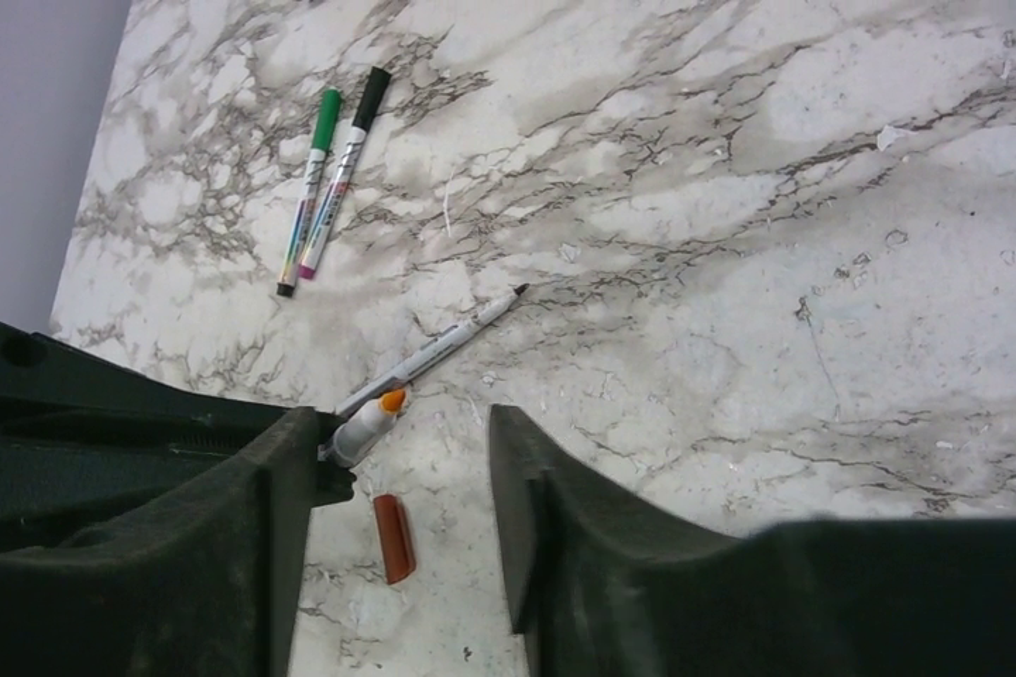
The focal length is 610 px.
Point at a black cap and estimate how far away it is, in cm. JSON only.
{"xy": [377, 81], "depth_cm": 38.0}
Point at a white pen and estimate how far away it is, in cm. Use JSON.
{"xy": [452, 339], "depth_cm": 30.0}
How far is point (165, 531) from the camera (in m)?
0.073
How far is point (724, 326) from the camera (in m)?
0.230
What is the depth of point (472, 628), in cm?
26.9
